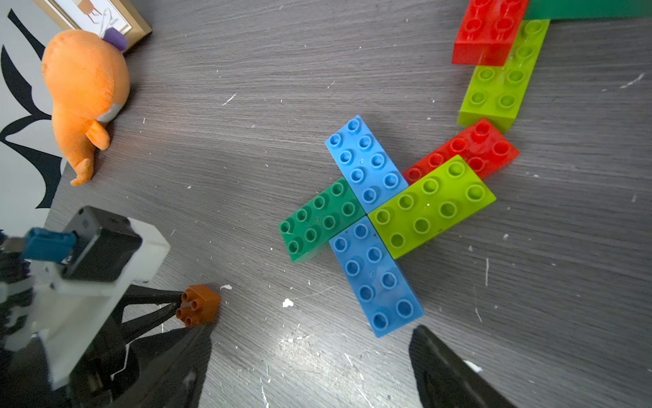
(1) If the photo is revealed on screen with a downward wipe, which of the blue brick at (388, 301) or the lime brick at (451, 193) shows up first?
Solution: The lime brick.
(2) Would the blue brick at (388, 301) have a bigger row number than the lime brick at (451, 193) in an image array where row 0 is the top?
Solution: Yes.
